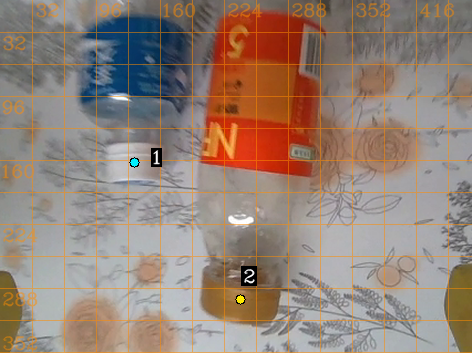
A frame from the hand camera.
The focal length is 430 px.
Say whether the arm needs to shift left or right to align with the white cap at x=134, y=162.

Left

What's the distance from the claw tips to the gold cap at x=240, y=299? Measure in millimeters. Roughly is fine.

119 millimetres

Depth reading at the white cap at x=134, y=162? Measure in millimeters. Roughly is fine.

233 millimetres

